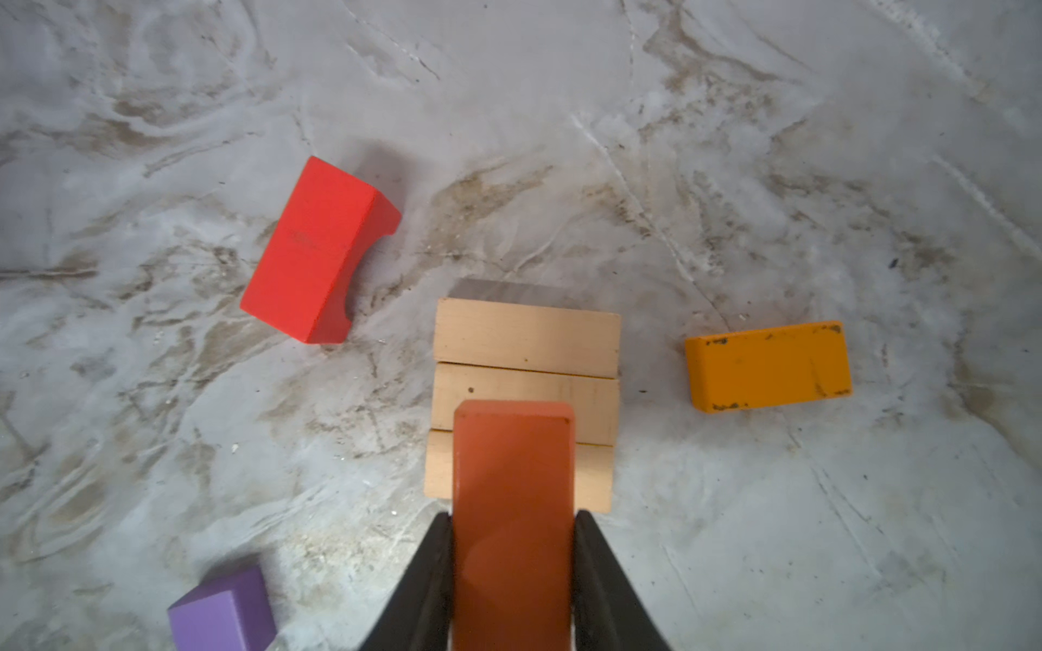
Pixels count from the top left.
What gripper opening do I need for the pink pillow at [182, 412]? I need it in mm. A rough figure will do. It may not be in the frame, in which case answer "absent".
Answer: absent
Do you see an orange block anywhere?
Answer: Yes
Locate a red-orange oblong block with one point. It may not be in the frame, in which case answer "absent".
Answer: [513, 479]
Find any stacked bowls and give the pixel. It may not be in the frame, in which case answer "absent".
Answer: absent
